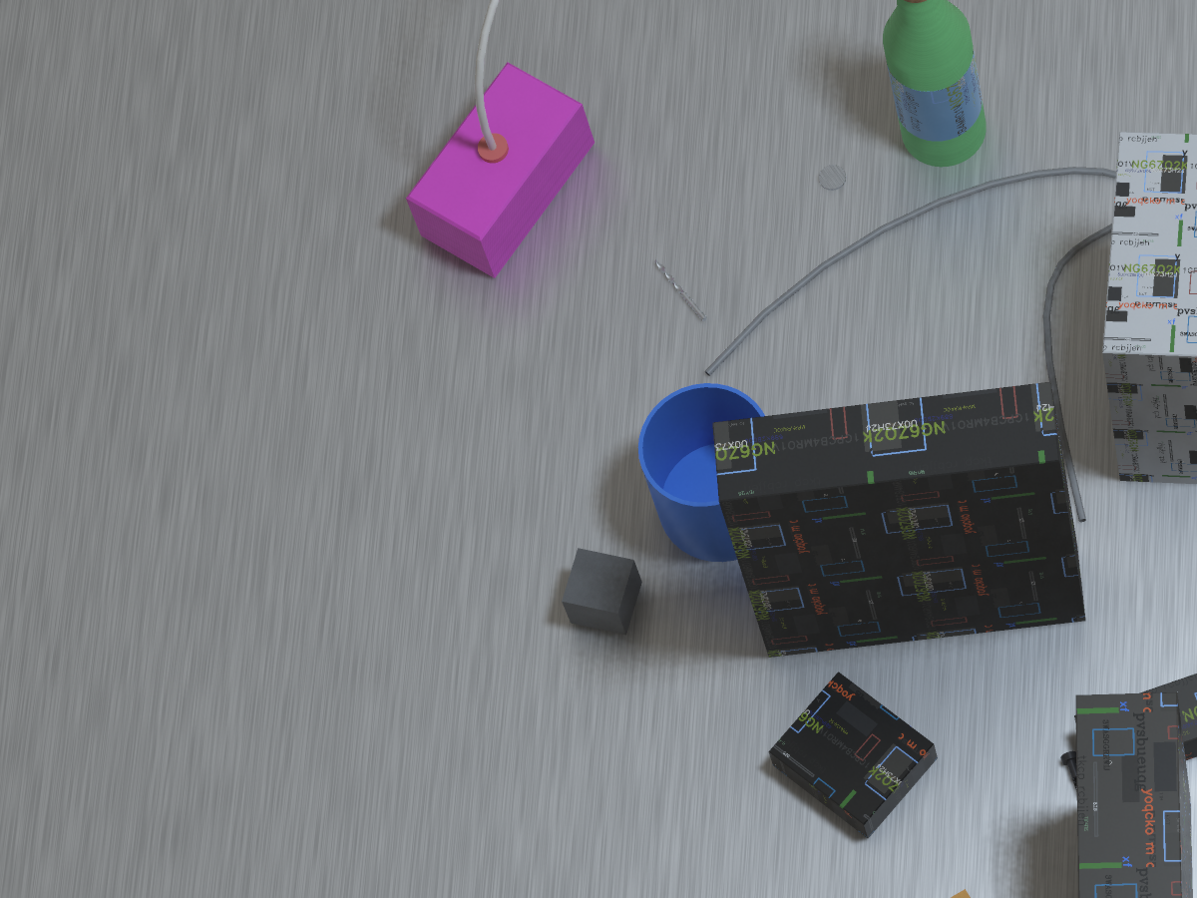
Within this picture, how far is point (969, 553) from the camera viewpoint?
11.035 ft

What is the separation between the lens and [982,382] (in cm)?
356.6

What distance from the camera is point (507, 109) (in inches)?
142.97

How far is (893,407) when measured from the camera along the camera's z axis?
10.722ft

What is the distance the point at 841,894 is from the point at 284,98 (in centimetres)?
73.5

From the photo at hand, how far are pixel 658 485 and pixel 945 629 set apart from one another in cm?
22.4

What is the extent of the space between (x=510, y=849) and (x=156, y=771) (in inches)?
10.03

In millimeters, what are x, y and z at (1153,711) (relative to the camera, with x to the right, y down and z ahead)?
(347, 164, 3238)

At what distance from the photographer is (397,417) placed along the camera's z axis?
3.62 meters

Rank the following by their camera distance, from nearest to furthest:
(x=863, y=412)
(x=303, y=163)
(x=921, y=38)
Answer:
1. (x=863, y=412)
2. (x=921, y=38)
3. (x=303, y=163)

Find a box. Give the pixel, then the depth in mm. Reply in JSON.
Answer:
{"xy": [902, 519], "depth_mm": 3305}

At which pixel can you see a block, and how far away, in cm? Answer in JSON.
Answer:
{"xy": [601, 591], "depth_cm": 350.1}

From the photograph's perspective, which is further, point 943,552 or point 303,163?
point 303,163

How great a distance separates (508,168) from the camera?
3613 millimetres

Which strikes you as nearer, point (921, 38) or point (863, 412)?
point (863, 412)

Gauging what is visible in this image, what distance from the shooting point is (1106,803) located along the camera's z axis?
3.22 m

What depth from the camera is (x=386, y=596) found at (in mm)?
3567

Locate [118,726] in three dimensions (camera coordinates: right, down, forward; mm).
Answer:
(-330, 191, 3557)

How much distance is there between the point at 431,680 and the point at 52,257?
440mm
